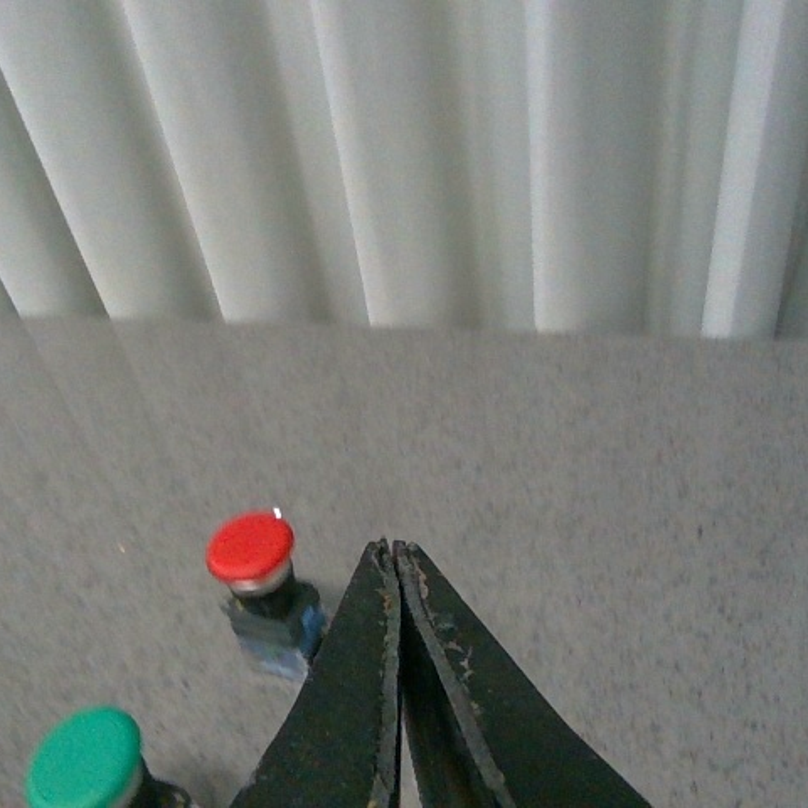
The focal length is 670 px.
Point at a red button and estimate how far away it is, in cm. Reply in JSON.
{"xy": [251, 546], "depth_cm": 28.2}
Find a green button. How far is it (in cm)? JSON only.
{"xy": [86, 761], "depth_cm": 21.7}
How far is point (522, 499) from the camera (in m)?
0.38
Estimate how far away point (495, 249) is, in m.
0.55
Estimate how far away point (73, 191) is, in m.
0.63
